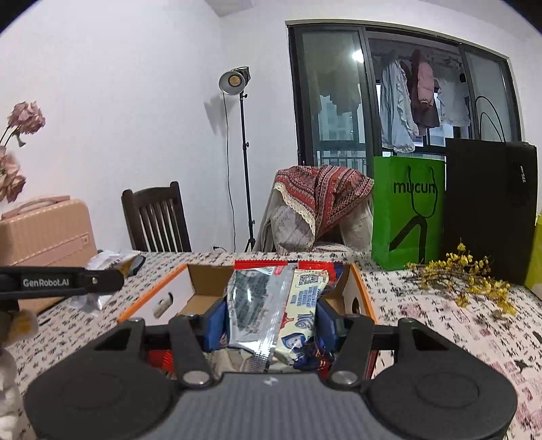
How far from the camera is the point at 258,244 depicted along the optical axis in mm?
1387

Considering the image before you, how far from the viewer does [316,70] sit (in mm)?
1727

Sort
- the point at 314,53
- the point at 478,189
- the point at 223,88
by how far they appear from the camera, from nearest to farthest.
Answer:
the point at 478,189 → the point at 223,88 → the point at 314,53

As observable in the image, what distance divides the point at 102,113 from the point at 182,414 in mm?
1076

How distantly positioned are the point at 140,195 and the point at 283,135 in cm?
124.1

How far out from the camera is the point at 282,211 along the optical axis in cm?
121.5

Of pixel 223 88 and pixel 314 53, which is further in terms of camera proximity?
pixel 314 53

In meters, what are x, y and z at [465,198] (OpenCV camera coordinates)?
(0.451, -0.107, 0.452)

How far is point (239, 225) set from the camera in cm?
195.2

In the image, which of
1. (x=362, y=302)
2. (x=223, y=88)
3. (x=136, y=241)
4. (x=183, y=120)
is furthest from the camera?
(x=223, y=88)

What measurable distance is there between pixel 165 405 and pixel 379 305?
1.462ft

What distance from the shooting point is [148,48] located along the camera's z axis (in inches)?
34.54

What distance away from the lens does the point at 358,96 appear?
5.767 feet

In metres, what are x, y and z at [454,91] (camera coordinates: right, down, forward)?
(2.140, -1.793, 1.946)

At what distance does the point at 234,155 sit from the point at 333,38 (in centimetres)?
139.3

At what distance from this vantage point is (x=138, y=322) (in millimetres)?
83

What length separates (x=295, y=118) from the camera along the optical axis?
181.5 centimetres

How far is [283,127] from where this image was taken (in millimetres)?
1791

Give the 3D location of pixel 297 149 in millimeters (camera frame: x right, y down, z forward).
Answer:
(196, -742, 1858)

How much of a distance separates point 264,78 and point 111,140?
1383 mm

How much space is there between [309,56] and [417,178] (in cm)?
187.7

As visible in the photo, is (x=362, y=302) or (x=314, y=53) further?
(x=314, y=53)
